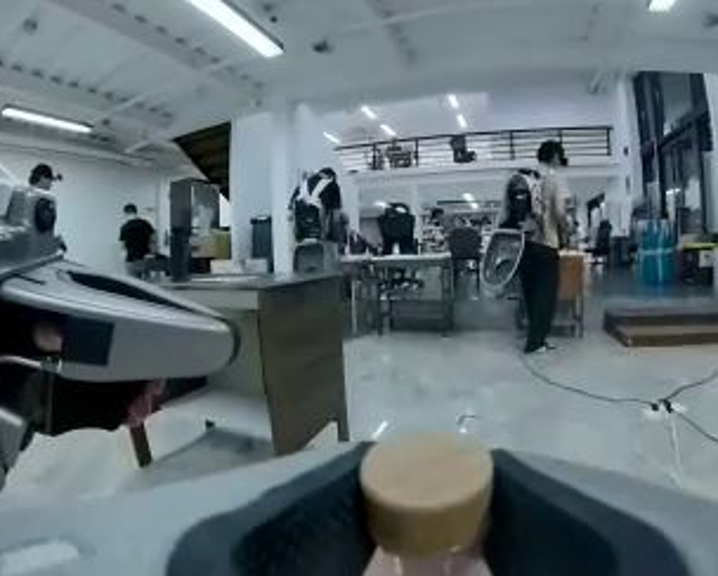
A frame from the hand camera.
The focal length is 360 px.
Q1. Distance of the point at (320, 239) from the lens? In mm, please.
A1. 3364 mm

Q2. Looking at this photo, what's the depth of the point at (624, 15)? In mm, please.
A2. 2109 mm

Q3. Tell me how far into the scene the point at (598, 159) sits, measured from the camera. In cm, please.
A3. 423.6 cm

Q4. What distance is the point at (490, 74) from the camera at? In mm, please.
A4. 3524 mm

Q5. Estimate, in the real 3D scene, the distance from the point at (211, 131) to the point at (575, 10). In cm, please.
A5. 533.2 cm

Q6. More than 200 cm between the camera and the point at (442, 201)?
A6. yes

